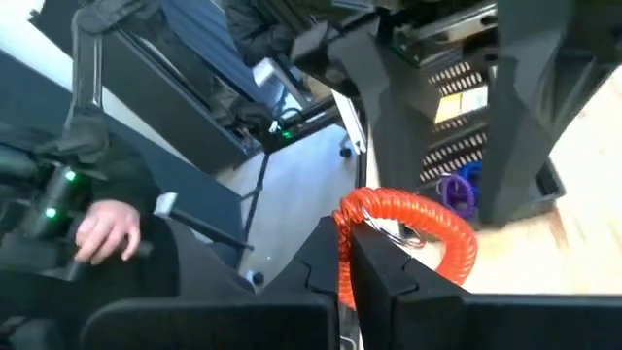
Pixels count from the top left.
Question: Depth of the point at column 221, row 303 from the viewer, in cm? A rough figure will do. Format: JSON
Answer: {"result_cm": 3}

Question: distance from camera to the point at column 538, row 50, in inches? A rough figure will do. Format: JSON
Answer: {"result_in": 4}

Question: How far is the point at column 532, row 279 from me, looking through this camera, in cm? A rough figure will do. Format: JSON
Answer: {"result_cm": 29}

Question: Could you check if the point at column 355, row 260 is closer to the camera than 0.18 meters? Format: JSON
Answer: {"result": true}

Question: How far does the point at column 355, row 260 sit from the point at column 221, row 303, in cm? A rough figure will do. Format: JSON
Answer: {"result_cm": 6}

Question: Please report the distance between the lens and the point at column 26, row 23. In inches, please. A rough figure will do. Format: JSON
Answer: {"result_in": 85}

